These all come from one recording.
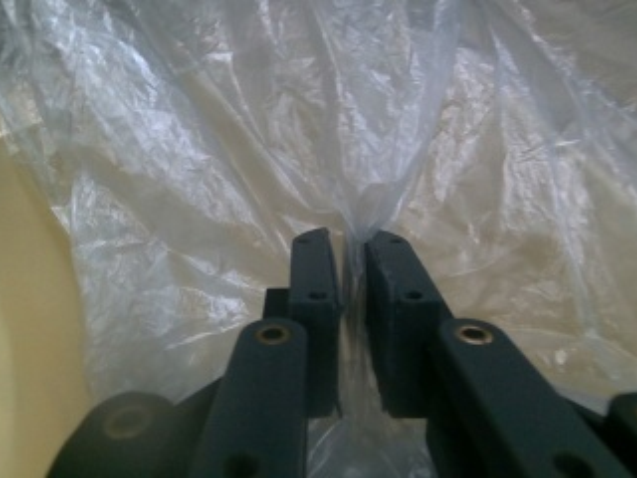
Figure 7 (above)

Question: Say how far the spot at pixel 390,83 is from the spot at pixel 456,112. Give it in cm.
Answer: 3.2

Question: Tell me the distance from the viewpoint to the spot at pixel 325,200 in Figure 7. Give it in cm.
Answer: 16.3

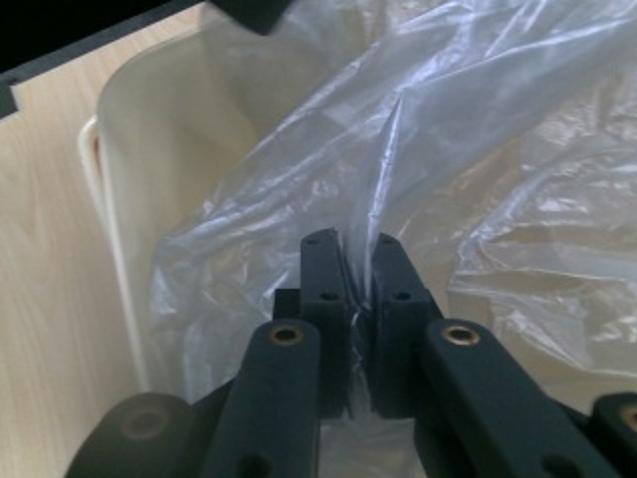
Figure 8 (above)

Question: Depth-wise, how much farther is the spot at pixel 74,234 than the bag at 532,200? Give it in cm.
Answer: 7.1

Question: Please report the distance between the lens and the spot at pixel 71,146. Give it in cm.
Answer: 33.2

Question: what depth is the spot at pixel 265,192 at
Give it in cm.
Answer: 17.9

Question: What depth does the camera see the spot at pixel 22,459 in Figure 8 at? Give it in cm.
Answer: 22.8

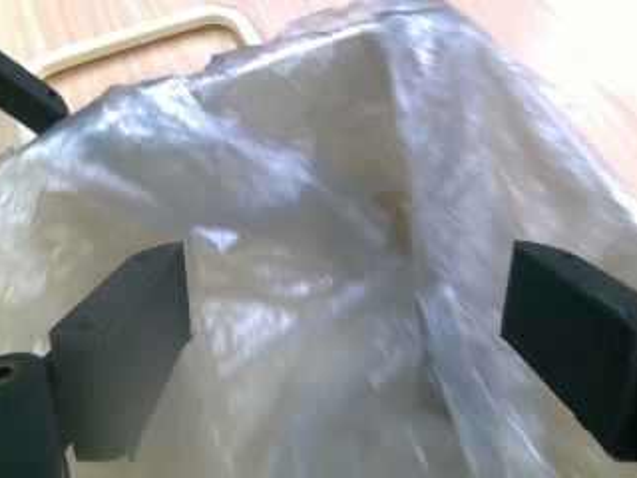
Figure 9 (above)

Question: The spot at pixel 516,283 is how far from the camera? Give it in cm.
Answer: 9.5

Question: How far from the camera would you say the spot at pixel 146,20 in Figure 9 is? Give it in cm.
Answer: 30.4

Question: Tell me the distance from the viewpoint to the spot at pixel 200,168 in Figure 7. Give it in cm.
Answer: 16.8

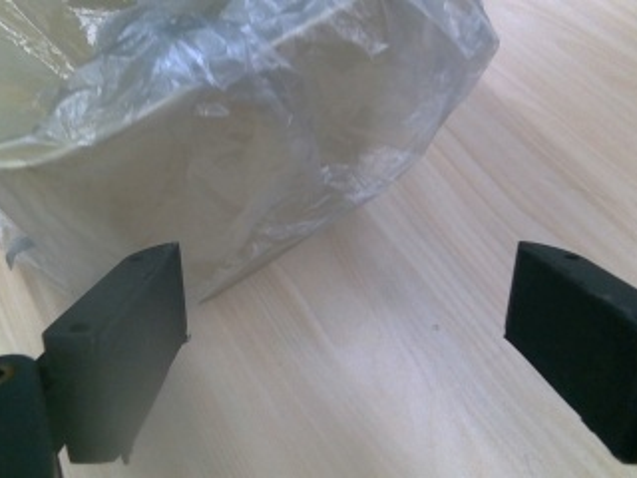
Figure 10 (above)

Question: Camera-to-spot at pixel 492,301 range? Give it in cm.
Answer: 23.4

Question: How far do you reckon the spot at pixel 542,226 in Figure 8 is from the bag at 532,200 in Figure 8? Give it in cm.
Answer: 1.4

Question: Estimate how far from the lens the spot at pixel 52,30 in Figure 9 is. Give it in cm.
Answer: 29.7

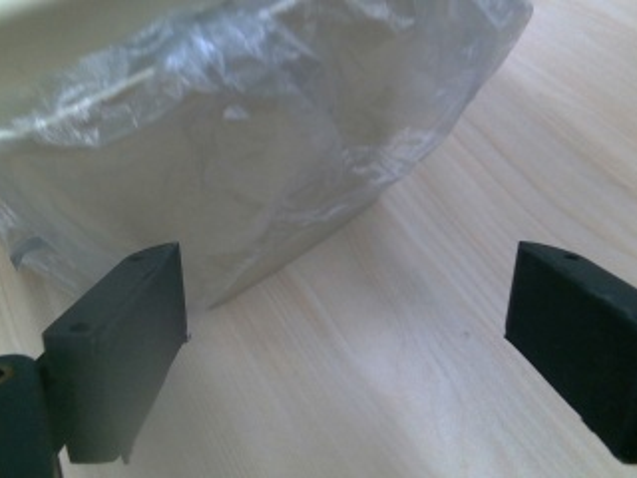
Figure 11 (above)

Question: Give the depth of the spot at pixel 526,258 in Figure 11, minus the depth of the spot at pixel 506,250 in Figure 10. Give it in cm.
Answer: -15.3

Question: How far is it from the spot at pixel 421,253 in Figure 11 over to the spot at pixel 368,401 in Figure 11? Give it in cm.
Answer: 8.0

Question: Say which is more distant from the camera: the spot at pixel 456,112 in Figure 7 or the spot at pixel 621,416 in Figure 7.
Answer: spot at pixel 456,112 in Figure 7

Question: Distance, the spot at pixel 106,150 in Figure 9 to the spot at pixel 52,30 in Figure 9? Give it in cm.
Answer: 26.1

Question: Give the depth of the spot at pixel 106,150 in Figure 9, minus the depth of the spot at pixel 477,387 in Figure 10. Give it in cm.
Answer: -10.6

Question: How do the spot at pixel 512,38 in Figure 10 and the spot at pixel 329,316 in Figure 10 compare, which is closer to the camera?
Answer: spot at pixel 329,316 in Figure 10

